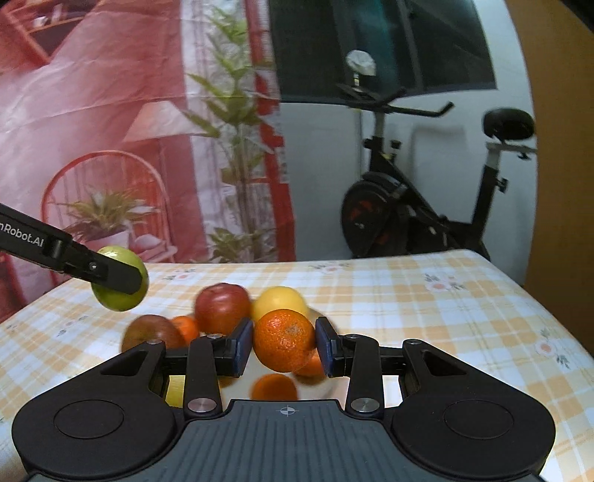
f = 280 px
Looking at the red printed backdrop near (92,111) and the green apple near (118,300), the camera sits closer to the green apple.
Looking at the spot at (442,66) and the spot at (355,470), the camera sits closer to the spot at (355,470).
Looking at the spot at (377,152) and the spot at (211,79), the camera sits closer to the spot at (211,79).
Looking at the spot at (493,125) and the spot at (511,241), the camera sits closer to the spot at (493,125).
The spot at (118,96) lies at roughly 60cm from the camera.
Measured point to point, the spot at (377,152) and the spot at (511,241) are 74cm apart.
